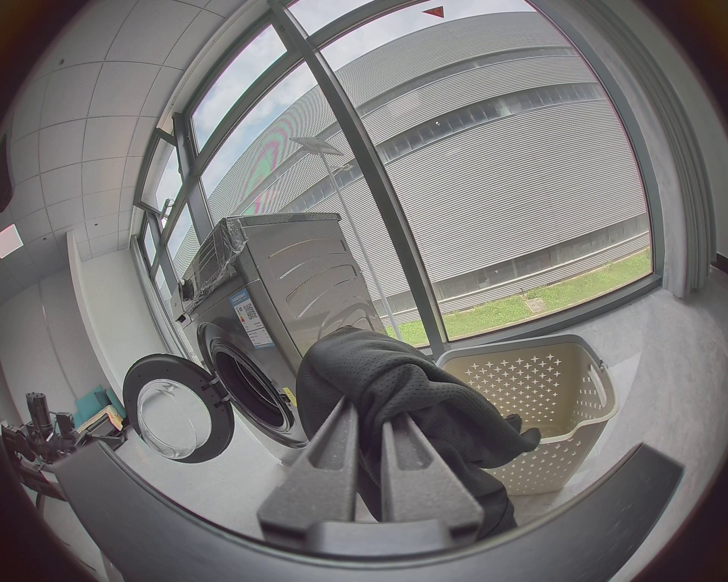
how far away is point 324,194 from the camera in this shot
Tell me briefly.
The distance from the camera to point 324,194 is 970 mm.
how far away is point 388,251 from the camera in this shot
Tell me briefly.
The distance from the camera to point 388,251 is 917 mm.
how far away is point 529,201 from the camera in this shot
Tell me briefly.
The distance from the camera to point 529,201 is 645 mm.
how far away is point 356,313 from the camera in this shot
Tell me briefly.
The distance from the camera to point 356,313 is 542 mm.
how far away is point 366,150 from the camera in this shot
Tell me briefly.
The distance from the camera to point 366,150 is 723 mm.
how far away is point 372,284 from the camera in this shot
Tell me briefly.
The distance from the camera to point 372,284 is 1014 mm.
